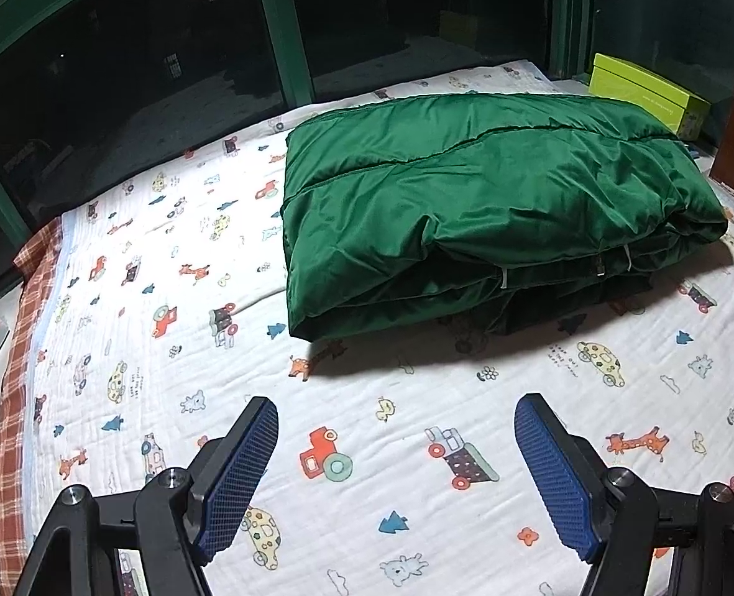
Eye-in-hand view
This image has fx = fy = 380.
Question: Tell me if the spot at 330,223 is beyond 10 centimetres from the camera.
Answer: Yes

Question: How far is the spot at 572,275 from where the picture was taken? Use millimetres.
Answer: 305

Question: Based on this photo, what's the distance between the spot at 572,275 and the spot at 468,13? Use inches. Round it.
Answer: 24

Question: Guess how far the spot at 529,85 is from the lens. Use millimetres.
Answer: 641

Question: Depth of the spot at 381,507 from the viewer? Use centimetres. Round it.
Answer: 25

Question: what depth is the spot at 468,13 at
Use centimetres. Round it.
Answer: 59

